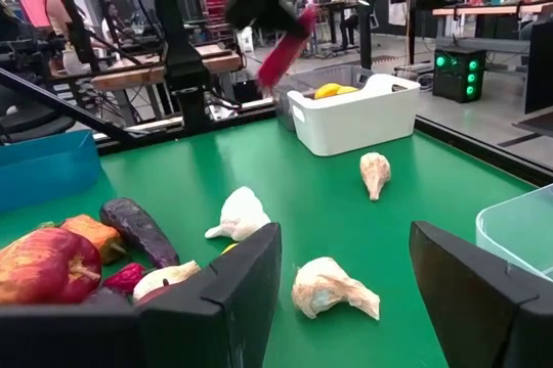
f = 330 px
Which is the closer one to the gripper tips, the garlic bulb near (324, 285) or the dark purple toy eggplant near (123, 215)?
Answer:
The garlic bulb
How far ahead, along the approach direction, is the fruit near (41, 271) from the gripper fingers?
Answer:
118 mm
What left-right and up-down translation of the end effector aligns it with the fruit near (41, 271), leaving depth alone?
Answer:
219 mm to the left; 99 mm down
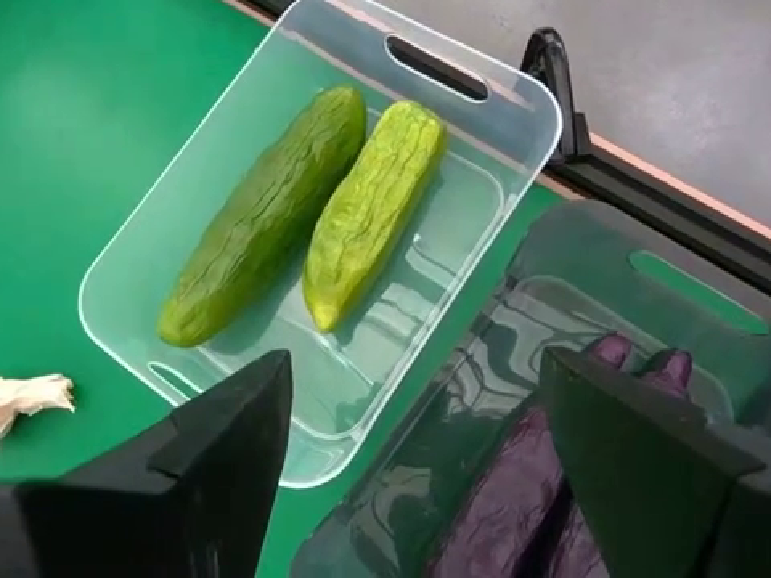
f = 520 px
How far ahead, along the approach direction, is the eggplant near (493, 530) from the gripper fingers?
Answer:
69 mm
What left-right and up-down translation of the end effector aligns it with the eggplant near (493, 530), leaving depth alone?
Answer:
45 mm to the right; 114 mm down
